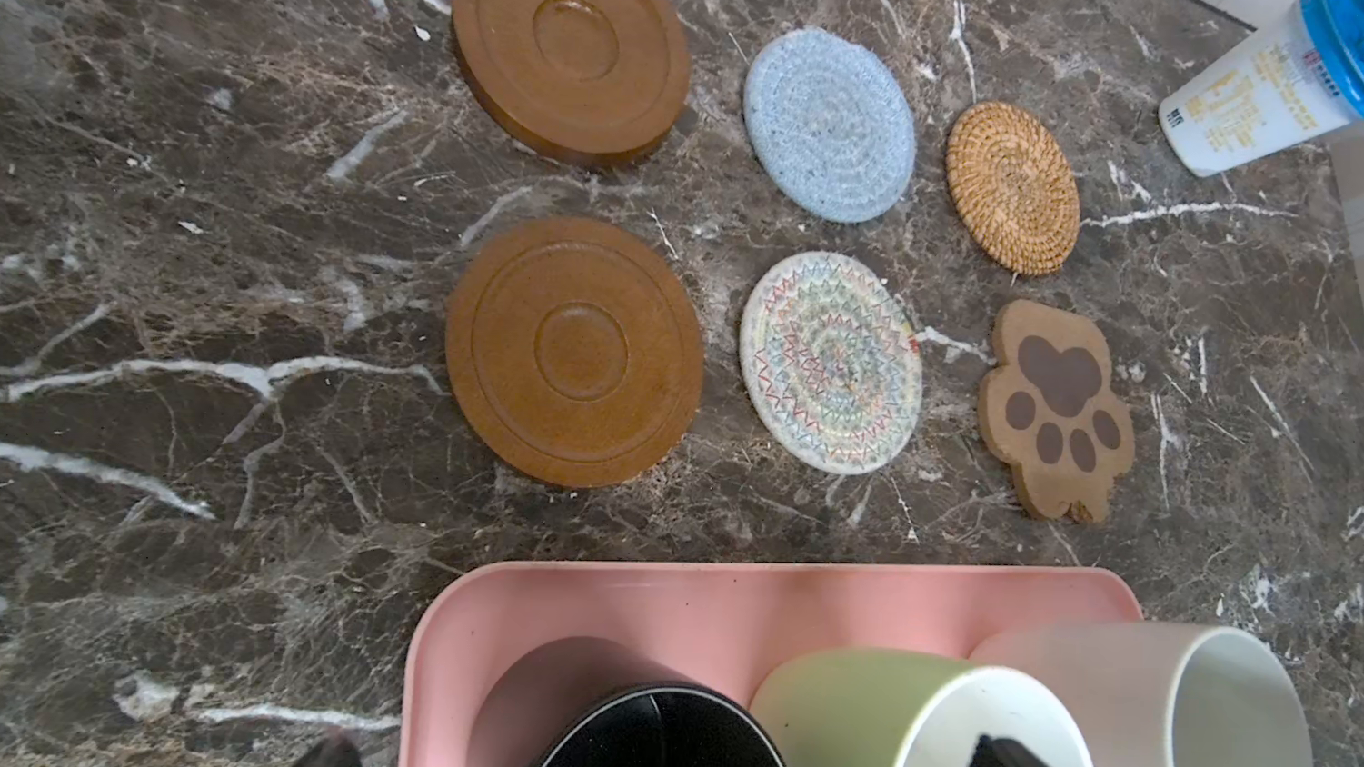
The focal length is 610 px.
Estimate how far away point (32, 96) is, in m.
0.211
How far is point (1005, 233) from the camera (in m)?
0.366
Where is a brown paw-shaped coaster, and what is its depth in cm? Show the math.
Position in the image: (1053, 420)
Edges: (1050, 518), (1064, 310)
Apparent size = sqrt((1064 - 1050)^2 + (518 - 310)^2) = 208 px
Real size: about 12.0 cm
Depth = focal length * real size / apparent size = 610 * 12.0 / 208 = 35.2 cm
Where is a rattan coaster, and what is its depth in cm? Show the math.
Position in the image: (1011, 182)
Edges: (973, 107), (1055, 271)
Apparent size = sqrt((1055 - 973)^2 + (271 - 107)^2) = 183 px
Real size: about 10.7 cm
Depth = focal length * real size / apparent size = 610 * 10.7 / 183 = 35.7 cm
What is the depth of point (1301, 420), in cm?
45.6
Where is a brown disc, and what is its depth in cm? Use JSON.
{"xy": [575, 64], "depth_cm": 28.0}
